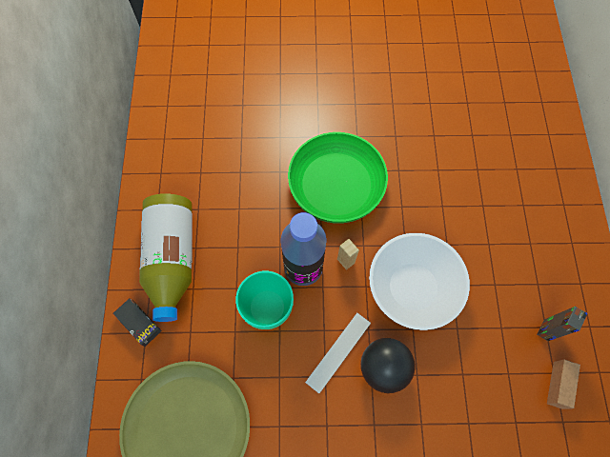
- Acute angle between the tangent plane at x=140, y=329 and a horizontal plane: 0 degrees
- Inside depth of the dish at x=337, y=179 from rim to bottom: 2.7 centimeters
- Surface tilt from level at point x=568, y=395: 0 degrees
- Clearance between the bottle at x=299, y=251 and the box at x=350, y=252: 2.1 centimeters
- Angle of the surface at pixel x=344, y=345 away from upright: 90 degrees
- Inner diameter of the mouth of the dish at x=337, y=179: 13.8 centimeters
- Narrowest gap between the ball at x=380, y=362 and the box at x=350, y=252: 10.6 centimeters
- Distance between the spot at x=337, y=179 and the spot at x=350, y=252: 14.6 centimeters
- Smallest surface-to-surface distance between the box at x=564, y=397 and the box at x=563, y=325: 2.7 centimeters
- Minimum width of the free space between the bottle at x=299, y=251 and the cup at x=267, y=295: 1.2 centimeters
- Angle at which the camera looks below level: 69 degrees
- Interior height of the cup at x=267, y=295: 5.2 centimeters
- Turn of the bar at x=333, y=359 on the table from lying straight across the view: 52 degrees
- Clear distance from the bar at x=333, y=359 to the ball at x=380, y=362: 2.2 centimeters
